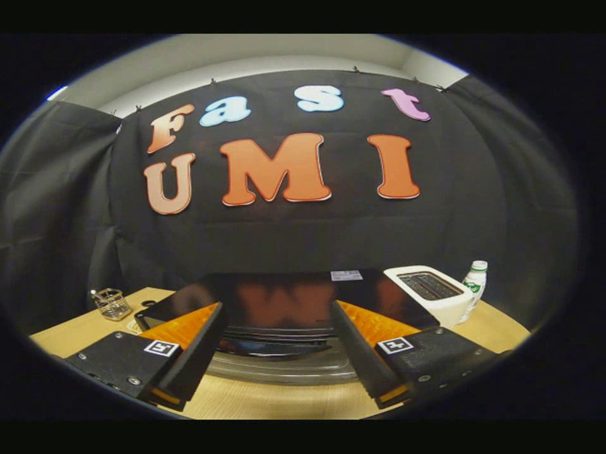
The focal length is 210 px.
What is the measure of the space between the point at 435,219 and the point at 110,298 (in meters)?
1.10

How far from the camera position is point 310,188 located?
0.68 meters

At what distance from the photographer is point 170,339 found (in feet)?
0.26

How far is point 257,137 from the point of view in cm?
68.4

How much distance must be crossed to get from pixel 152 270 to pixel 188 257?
24.6 cm

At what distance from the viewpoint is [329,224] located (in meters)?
0.69

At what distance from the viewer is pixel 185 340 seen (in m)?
0.08

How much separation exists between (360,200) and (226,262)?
1.790 ft

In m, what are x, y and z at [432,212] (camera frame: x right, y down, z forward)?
(0.493, -0.066, 0.670)

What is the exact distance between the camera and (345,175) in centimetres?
67.6

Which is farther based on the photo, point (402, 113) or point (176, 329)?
point (402, 113)

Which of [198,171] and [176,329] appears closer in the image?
[176,329]

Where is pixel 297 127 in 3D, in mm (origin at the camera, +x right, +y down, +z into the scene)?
(-12, -418, 676)

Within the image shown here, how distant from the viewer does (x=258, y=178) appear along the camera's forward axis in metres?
0.69

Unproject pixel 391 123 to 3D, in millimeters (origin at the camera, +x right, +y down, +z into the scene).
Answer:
(359, -464, 664)

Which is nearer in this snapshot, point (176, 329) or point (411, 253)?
point (176, 329)

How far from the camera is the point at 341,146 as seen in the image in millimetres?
670

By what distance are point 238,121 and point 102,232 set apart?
2.772 feet

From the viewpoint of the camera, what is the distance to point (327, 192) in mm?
681

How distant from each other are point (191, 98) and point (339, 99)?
0.68 m

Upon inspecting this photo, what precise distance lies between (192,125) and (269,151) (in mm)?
405
